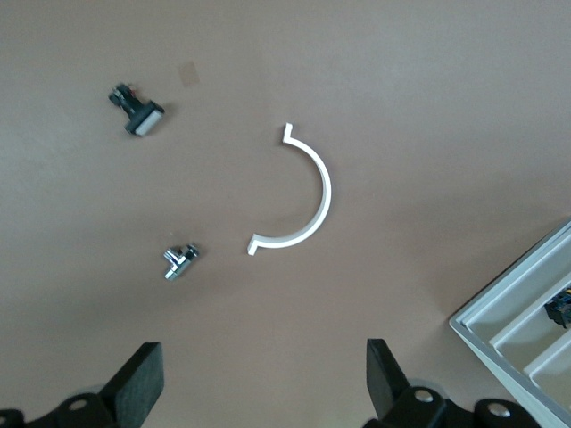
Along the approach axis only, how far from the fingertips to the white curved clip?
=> 343 millimeters
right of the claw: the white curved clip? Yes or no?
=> no
